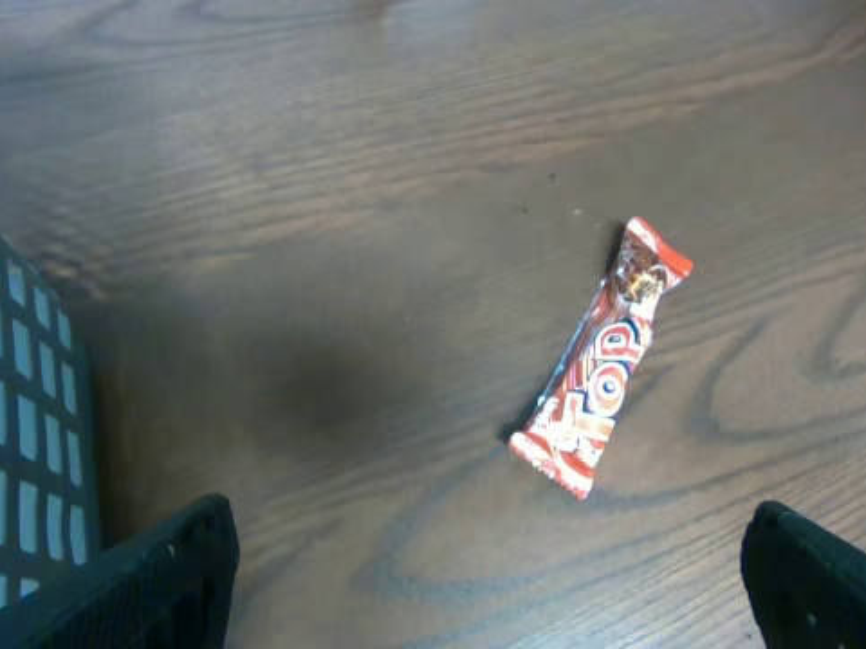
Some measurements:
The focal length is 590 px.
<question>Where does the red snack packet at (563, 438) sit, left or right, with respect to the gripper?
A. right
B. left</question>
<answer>A.</answer>
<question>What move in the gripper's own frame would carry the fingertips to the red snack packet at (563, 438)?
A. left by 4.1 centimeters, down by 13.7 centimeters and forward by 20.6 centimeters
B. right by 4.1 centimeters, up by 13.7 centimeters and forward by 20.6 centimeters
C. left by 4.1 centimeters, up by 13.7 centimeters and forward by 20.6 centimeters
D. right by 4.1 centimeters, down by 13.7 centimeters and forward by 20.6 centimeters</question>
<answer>D.</answer>
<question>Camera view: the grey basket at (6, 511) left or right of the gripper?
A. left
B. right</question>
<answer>A.</answer>
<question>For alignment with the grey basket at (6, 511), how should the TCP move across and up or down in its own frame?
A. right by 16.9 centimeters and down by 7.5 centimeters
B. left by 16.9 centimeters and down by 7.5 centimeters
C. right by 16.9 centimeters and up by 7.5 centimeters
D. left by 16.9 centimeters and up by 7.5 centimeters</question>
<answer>B.</answer>
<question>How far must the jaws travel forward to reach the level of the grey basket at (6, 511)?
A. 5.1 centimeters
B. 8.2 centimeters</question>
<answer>B.</answer>
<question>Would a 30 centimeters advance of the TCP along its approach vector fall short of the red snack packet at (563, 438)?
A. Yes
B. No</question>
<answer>B.</answer>
